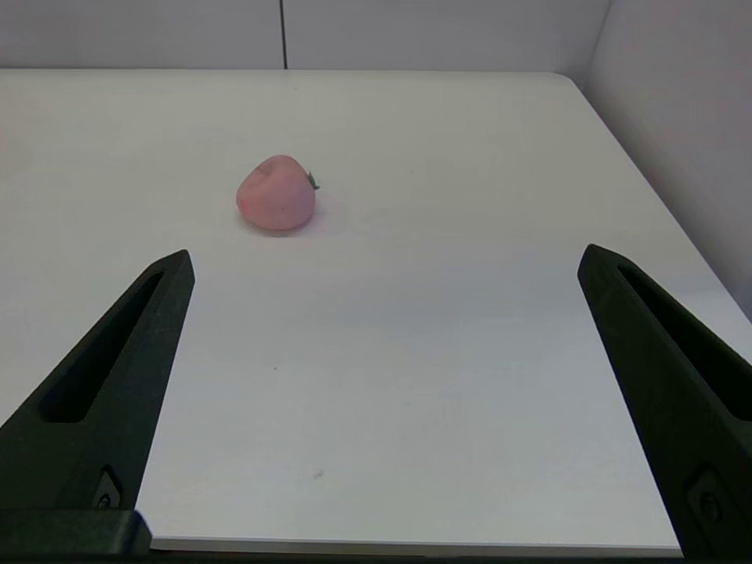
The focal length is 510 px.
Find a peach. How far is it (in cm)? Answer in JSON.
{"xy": [276, 197], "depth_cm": 40.5}
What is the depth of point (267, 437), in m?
0.277
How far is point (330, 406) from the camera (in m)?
0.292
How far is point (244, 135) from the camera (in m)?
0.545
